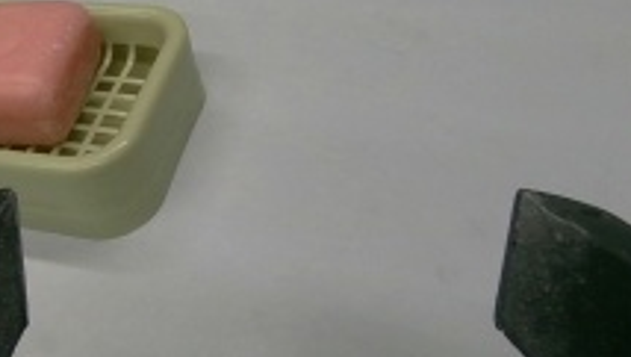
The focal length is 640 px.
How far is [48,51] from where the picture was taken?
20.4 centimetres

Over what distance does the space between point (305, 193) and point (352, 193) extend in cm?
1.5

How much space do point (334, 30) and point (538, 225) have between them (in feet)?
0.61

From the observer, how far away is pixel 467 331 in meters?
0.18

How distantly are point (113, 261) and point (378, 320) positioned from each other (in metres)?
0.09

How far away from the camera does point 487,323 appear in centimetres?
18.7

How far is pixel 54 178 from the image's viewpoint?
0.19 meters

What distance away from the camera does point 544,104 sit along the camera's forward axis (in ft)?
0.79

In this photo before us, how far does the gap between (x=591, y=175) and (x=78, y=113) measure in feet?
0.56

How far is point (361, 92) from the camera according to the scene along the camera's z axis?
24.7 cm

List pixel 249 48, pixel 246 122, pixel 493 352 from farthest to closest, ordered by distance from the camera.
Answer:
pixel 249 48, pixel 246 122, pixel 493 352

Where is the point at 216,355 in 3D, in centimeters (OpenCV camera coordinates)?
(-2.8, 5.1, 18.0)

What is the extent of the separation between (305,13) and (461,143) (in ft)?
0.31

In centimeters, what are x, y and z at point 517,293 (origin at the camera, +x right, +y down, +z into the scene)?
(3.0, 1.8, 10.3)

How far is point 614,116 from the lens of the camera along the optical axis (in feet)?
0.78

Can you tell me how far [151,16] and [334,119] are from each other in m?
0.08

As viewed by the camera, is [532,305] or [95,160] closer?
[532,305]

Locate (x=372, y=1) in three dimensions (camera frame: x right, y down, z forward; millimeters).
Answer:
(23, -75, 283)

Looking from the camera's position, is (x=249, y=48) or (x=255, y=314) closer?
(x=255, y=314)

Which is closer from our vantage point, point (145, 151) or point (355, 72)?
point (145, 151)

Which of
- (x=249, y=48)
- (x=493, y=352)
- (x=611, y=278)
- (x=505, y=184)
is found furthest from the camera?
(x=249, y=48)

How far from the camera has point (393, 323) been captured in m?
0.19

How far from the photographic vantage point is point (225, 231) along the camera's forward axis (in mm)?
207
